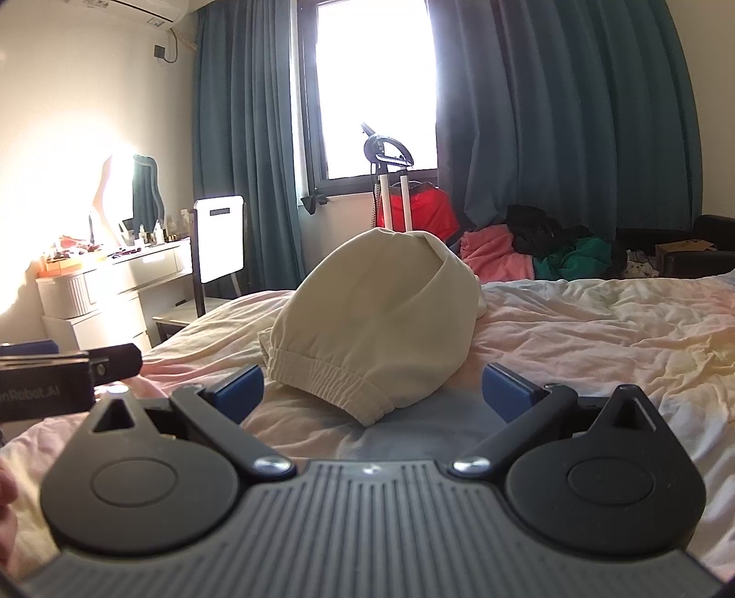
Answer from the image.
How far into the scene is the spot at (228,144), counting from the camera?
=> approximately 6 feet
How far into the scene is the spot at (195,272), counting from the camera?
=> approximately 4 feet
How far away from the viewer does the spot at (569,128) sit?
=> approximately 4 feet
